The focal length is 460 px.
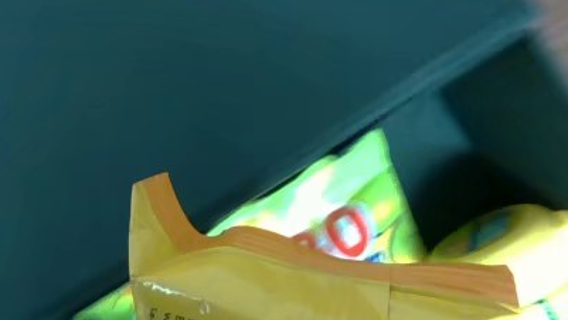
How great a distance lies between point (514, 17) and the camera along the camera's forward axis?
0.468 feet

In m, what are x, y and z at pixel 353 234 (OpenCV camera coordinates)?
(0.029, 0.031, 0.193)

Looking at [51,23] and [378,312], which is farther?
[51,23]

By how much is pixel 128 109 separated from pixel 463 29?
107mm

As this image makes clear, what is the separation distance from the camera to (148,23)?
16.1cm

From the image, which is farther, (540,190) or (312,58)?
(540,190)

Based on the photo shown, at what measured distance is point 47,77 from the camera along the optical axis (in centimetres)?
15.6

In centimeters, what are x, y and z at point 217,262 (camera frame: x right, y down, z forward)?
(-0.9, 1.5, 6.4)

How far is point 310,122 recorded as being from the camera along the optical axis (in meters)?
0.136

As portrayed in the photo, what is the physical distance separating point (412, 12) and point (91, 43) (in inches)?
4.32

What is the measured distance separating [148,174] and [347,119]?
61 millimetres

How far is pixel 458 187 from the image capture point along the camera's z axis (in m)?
0.217

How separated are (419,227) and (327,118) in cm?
10.2

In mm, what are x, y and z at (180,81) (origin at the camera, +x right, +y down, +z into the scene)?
(-34, -25, 148)

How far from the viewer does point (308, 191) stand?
187 millimetres

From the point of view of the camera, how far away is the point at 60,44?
162 millimetres

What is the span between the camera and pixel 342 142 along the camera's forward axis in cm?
13.7

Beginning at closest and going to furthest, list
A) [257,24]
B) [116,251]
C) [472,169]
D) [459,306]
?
[459,306], [116,251], [257,24], [472,169]

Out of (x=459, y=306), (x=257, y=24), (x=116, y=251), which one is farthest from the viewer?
(x=257, y=24)

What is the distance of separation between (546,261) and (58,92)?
0.581 ft

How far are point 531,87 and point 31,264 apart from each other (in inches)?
6.53

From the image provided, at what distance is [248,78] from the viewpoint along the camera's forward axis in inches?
5.70
